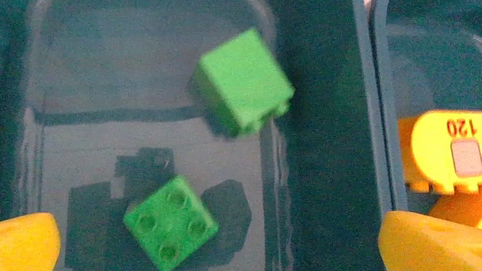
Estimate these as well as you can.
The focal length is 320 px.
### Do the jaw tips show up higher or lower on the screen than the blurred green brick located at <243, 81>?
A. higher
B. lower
B.

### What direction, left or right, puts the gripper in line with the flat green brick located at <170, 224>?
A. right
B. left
B.

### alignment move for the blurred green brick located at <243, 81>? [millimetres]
right: 12 mm, up: 18 mm

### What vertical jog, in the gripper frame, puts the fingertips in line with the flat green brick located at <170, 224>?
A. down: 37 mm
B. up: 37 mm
A.

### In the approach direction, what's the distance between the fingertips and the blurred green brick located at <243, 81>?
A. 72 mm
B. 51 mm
A.

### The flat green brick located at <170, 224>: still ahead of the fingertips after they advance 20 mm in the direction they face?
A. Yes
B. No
A.

